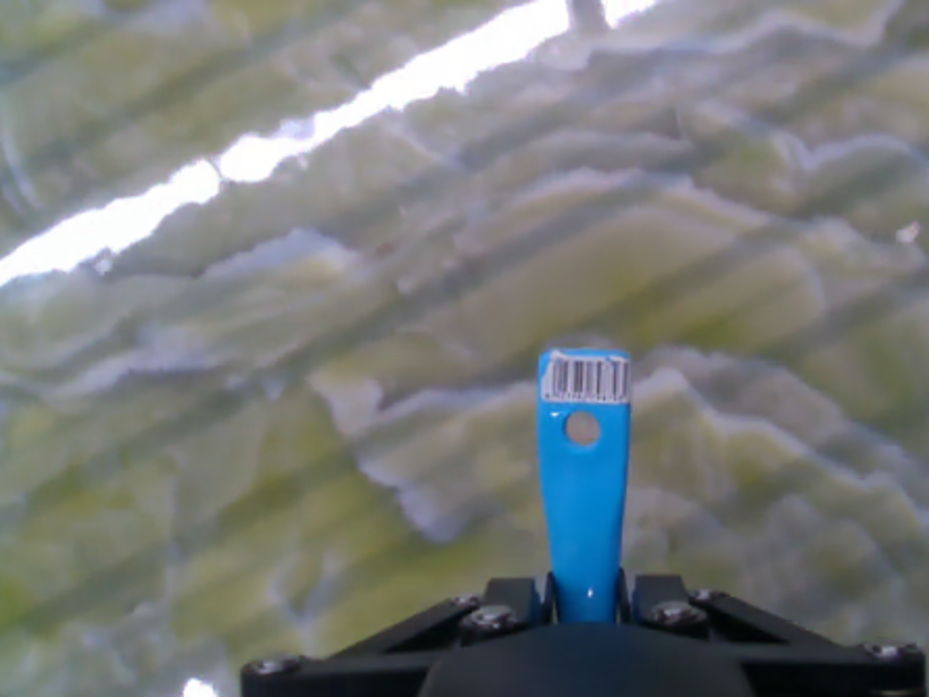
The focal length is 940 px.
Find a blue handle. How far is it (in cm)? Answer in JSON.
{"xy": [581, 372], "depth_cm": 16.1}
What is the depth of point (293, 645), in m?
0.339
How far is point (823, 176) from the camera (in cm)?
35.3
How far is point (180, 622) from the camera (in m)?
0.343
